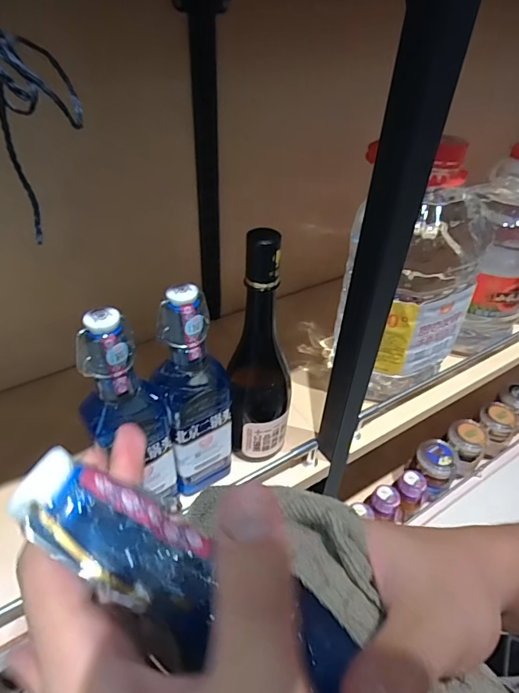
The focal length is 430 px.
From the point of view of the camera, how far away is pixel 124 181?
1.964 ft

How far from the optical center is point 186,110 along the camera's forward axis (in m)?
0.541

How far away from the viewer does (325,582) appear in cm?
16.5

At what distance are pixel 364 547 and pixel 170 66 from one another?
54.9cm

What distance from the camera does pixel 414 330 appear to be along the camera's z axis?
50.9 centimetres

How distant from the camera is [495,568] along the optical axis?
20.7 centimetres

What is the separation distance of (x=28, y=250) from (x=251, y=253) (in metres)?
0.431

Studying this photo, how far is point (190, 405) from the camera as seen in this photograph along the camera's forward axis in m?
0.403

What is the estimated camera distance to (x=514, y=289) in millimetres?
608

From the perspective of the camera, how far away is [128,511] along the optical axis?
14.8 centimetres

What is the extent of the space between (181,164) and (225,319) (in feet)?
0.840

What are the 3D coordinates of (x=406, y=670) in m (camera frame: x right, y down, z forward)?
(0.047, 0.103, 0.139)

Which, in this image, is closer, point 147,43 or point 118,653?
point 118,653

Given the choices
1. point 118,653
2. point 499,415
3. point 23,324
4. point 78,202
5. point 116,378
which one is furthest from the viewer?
point 499,415

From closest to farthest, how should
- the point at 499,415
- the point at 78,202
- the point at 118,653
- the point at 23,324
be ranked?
the point at 118,653, the point at 78,202, the point at 23,324, the point at 499,415

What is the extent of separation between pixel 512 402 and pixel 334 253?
0.744 m

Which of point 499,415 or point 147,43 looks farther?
point 499,415

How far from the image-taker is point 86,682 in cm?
12.0

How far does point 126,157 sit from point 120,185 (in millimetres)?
39

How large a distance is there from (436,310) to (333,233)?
0.336 m

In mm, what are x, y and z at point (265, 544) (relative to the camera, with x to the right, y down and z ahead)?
(2, 52, 115)

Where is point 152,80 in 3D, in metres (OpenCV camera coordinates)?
(-0.130, -0.322, 0.526)
